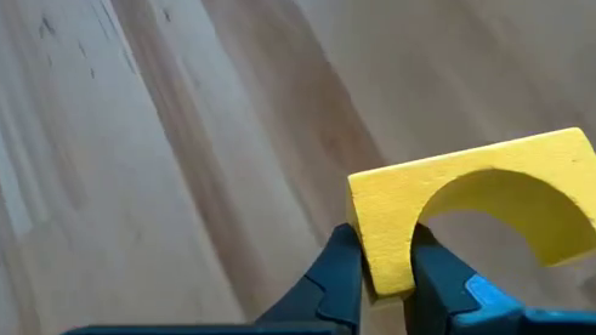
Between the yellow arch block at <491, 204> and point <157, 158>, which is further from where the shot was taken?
point <157, 158>

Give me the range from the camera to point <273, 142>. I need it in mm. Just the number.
192

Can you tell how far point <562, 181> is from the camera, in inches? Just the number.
3.5

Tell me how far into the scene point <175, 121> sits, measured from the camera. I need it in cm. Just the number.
20.5

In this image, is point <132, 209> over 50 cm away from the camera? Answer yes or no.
No.

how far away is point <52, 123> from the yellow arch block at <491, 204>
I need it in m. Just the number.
0.217

